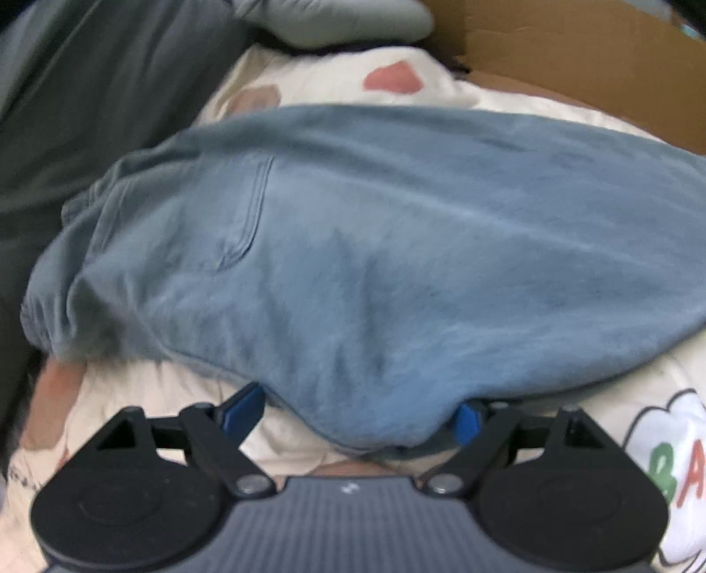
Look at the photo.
From where the camera stands, is pixel <593, 323> or pixel <426, 31> closer? Pixel <593, 323>.
Find the depth of pixel <92, 242>. 211 mm.
Say the depth of pixel <92, 117>. 264 mm.
Out of pixel <294, 69> and pixel <102, 252>, which one is the farther away? Pixel <294, 69>.
Less than 100 mm from the camera: is that where pixel <542, 193> is? No.
